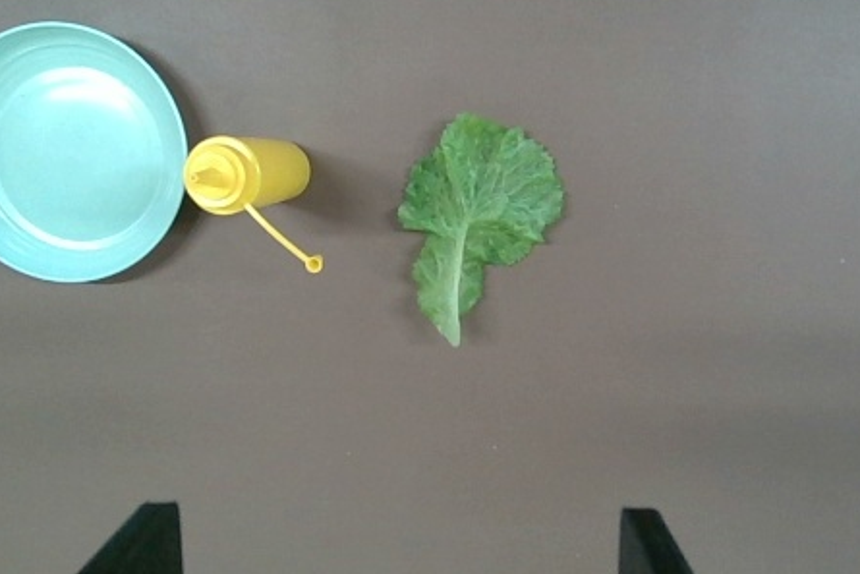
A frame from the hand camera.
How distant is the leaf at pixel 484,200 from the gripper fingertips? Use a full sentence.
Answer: Measured from the fingertips, the leaf at pixel 484,200 is 423 millimetres away.
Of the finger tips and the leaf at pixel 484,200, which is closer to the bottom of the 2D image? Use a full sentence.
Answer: The finger tips are closer to the bottom edge than the leaf at pixel 484,200.
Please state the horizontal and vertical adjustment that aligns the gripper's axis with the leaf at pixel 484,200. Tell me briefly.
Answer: You'd move 36 millimetres right and 52 millimetres up.
